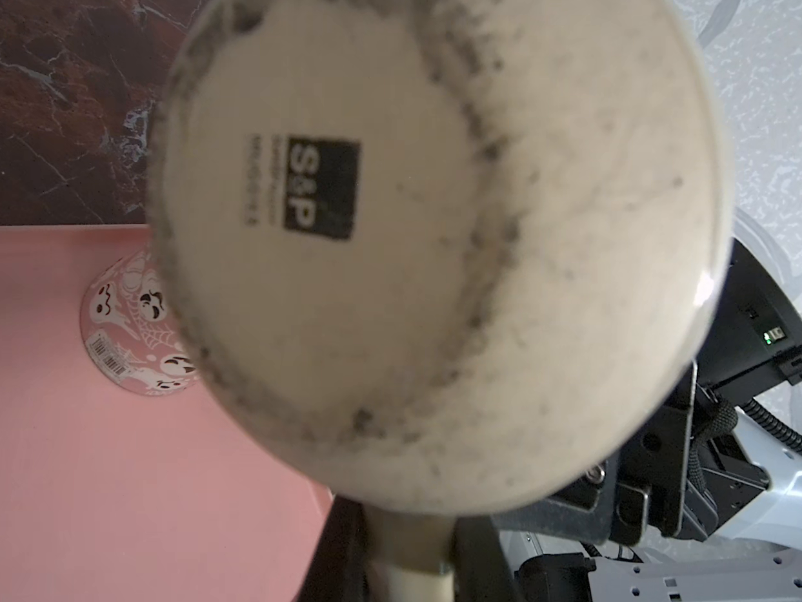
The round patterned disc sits 212 mm from the gripper's fingertips.
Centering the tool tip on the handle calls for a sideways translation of 2 mm to the left.
